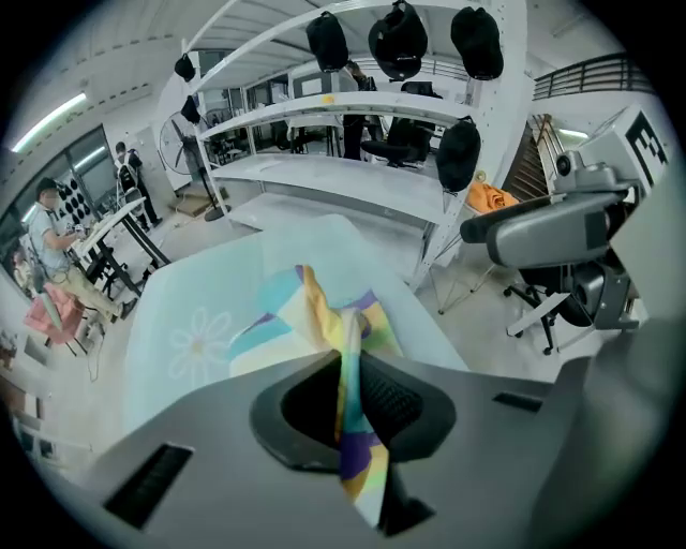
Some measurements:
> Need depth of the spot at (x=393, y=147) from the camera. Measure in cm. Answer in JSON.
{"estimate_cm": 112.0}
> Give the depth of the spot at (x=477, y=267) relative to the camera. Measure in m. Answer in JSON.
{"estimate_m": 1.240}
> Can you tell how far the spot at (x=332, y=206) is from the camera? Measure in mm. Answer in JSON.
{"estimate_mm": 1500}
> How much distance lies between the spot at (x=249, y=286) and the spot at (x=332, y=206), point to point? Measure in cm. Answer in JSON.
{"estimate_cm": 138.6}
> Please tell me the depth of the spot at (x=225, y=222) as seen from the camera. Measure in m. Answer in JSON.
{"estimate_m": 1.690}
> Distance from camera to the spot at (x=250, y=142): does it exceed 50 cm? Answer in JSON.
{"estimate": true}
